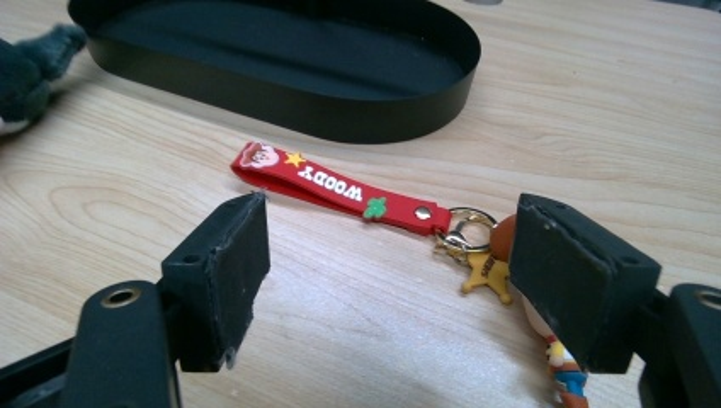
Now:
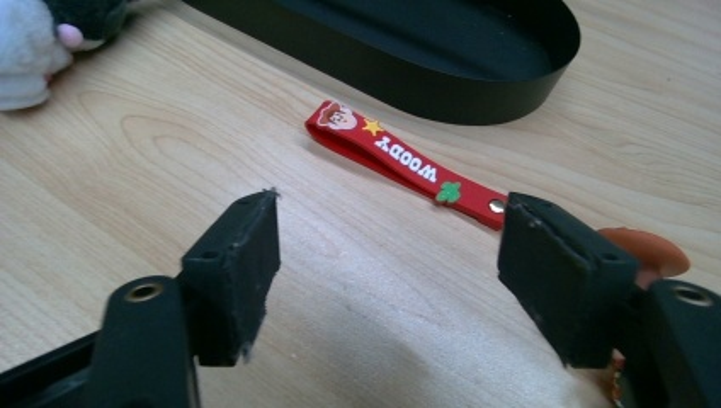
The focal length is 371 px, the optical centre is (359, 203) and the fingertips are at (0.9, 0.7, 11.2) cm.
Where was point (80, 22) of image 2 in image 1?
[1, 108]
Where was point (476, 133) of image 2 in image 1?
[399, 148]
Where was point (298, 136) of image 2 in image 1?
[228, 180]
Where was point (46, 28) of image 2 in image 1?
out of view
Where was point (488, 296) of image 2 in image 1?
[424, 300]
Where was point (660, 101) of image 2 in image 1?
[569, 92]
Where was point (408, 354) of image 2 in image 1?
[349, 371]
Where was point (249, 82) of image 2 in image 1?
[177, 137]
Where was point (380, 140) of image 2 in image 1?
[303, 170]
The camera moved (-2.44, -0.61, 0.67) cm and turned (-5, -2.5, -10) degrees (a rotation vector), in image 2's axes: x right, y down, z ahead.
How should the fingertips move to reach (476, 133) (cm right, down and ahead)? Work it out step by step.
In image 1: (399, 148)
Lens distortion: small
Corrected for the turn = (399, 148) rotated by (5, 2.5, 10) degrees = (428, 124)
Shift in x = 428 - 476 = -48 px
Pixels from centre = 428 - 359 = 69 px
Depth = (focal length × move right - pixels from centre × move ahead) / shift = (371 × (-2.44) - 69 × 0.67) / (-48) = (-905.24 - 46.23) / (-48) = -951.47 / (-48) = 19.8 cm
Right of the camera = (x - centre x) × depth / focal length = (476 - 359) × 19.8 / 371 = 6.2 cm
Down from the camera = (y - centre y) × depth / focal length = (133 - 203) × 19.8 / 371 = -3.7 cm
From the fingertips = (right, down, depth) - fingertips = (6.2, -3.7, 19.8) - (0.9, 0.7, 11.2) = (5.3, -4.4, 8.6) cm
Between the fingers? no
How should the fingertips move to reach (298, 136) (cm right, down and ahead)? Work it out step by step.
In image 1: (228, 180)
Lens distortion: small
Corrected for the turn = (228, 180) rotated by (5, 2.5, 10) degrees = (253, 127)
Shift in x = 253 - 298 = -45 px
Pixels from centre = 253 - 359 = -106 px
Depth = (focal length × move right - pixels from centre × move ahead) / shift = (371 × (-2.44) - (-106) × 0.67) / (-45) = (-905.24 - (-71.02)) / (-45) = -834.22 / (-45) = 18.5 cm
Right of the camera = (x - centre x) × depth / focal length = (298 - 359) × 18.5 / 371 = -3.0 cm
Down from the camera = (y - centre y) × depth / focal length = (136 - 203) × 18.5 / 371 = -3.3 cm
From the fingertips = (right, down, depth) - fingertips = (-3.0, -3.3, 18.5) - (0.9, 0.7, 11.2) = (-3.9, -4.0, 7.3) cm
Between the fingers? no
